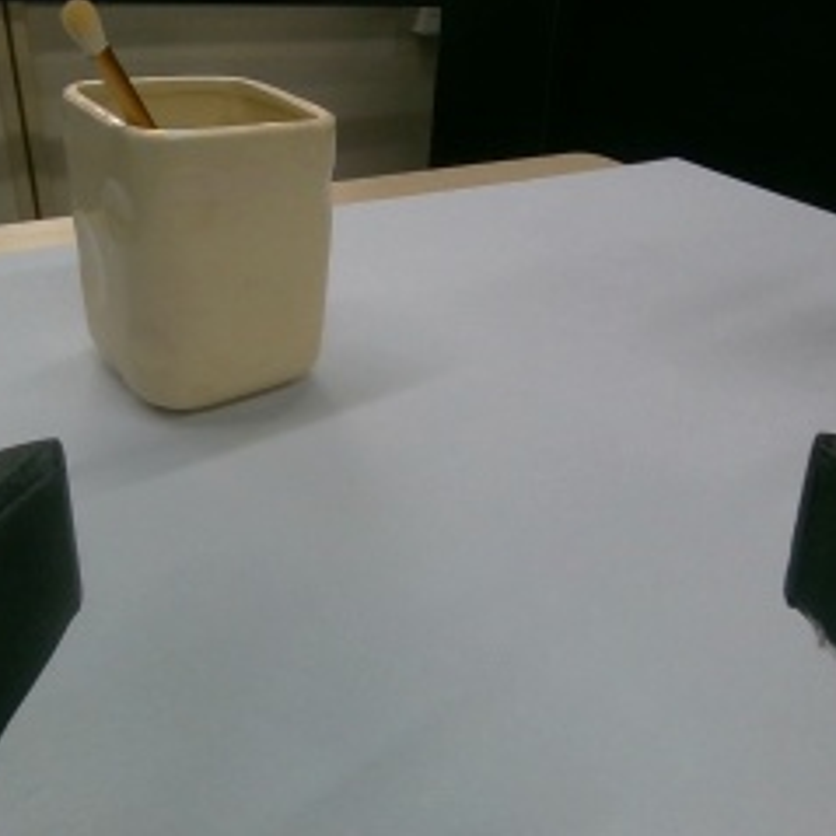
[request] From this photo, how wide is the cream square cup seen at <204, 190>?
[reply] 3.8 inches
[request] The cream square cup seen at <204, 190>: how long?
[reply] 5.4 inches
